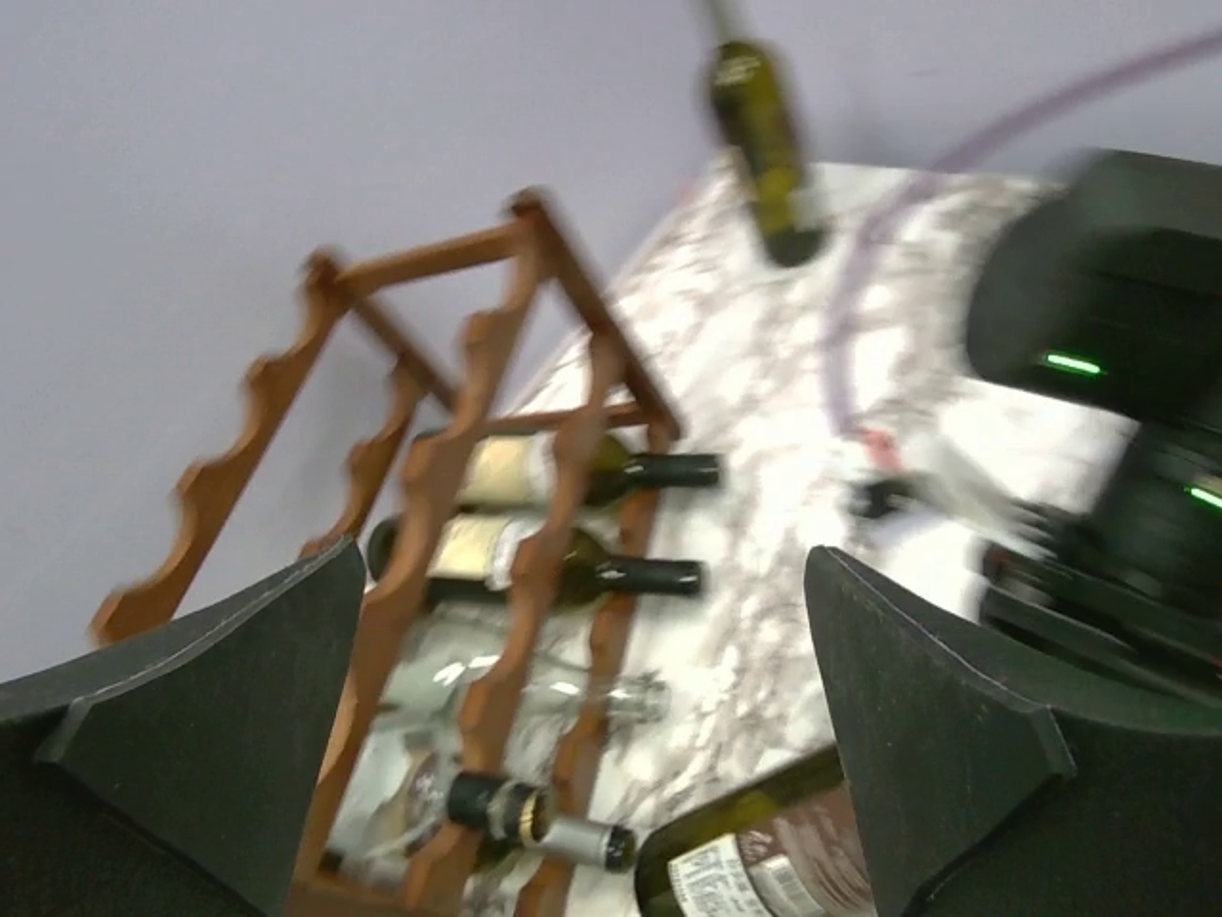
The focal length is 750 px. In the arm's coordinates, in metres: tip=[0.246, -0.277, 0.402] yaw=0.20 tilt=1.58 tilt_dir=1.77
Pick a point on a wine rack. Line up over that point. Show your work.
Wine rack: pixel (541, 256)
Where the gripper would land: (881, 905)
Error right in the image ≈ -0.111 m
Error up in the image ≈ 0.358 m
Image right, in the arm's axes = (cos(yaw), sin(yaw)) = (cos(0.20), sin(0.20)) = (0.980, 0.199)
Image up, in the arm's axes = (-sin(yaw), cos(yaw)) = (-0.199, 0.980)
Move = error right × image right + error up × image up = -0.111 × (0.980, 0.199) + 0.358 × (-0.199, 0.980) = (-0.180, 0.329) m
Target = tip + move = (0.246, -0.277) + (-0.180, 0.329) = (0.066, 0.052) m
Length of the move = √((-0.180)² + 0.329²) = 0.375 m
Lined up before moving (within 0.02 m)? 0.375 ≥ 0.02, so no
